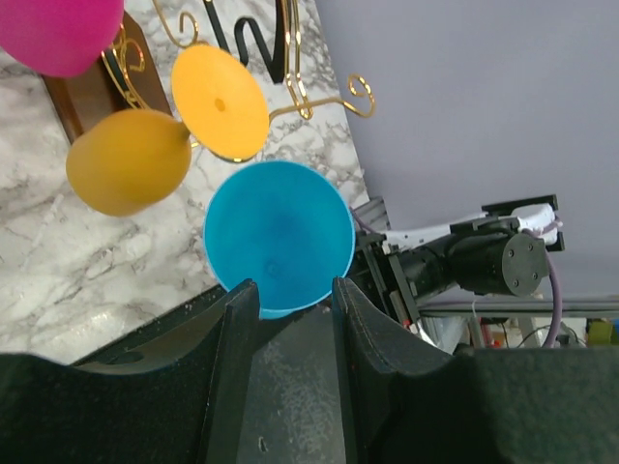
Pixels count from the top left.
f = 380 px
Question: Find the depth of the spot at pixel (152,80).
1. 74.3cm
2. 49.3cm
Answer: 2

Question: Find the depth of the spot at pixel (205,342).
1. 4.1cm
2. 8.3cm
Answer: 2

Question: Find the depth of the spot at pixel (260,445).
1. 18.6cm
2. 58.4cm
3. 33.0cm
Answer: 2

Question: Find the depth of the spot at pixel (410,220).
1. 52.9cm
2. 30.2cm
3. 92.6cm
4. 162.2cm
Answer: 3

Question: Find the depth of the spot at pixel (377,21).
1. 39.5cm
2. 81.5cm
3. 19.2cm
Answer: 2

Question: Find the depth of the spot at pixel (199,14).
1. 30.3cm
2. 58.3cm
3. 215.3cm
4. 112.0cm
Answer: 2

